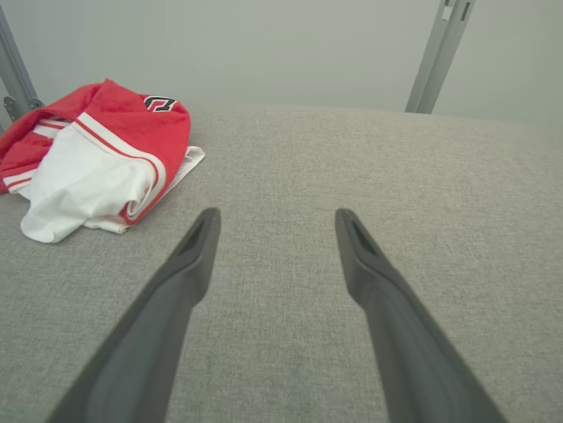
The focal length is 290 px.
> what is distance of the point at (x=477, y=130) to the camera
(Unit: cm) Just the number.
38.9
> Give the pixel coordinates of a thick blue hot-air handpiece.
not in frame
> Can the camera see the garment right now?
yes
